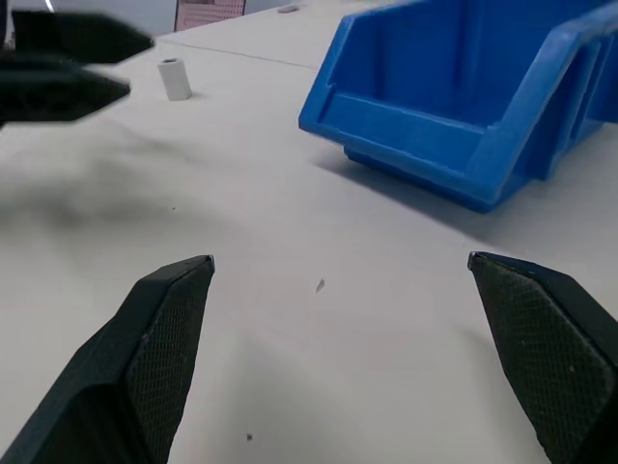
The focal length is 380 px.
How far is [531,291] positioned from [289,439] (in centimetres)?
7.7

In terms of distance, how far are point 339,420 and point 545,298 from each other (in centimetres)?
7.0

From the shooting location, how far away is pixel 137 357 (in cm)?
6.1

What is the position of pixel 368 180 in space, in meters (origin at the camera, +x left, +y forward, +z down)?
(-0.038, 0.221, -0.030)

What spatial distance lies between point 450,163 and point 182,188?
0.499 ft

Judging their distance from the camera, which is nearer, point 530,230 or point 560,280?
point 560,280

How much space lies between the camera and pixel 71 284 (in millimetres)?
172

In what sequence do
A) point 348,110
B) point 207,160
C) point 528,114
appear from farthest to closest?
point 207,160
point 348,110
point 528,114

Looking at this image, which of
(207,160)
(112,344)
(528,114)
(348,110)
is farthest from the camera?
(207,160)

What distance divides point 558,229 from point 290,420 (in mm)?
144

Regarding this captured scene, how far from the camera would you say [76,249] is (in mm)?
193

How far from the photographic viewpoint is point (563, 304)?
0.225 ft

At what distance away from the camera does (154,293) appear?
7.4 centimetres

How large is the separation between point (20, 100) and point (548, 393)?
0.211 metres

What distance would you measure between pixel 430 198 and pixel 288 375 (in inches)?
4.82

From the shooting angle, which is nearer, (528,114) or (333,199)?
(528,114)

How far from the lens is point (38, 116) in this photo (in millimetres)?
166

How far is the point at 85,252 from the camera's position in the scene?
19.0cm

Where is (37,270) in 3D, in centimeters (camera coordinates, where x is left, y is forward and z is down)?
(12.8, 18.3, 1.8)

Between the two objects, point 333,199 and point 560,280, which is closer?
point 560,280

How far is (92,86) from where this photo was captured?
162 mm

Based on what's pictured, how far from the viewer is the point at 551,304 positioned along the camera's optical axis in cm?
7.0

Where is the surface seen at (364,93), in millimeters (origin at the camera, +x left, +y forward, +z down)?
(-37, 226, -82)
